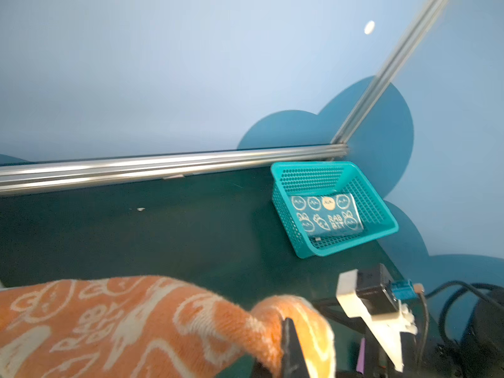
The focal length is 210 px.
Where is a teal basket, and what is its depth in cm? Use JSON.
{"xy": [313, 177], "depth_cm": 65.0}
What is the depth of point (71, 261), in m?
0.358
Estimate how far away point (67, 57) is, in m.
0.288
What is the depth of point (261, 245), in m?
0.518
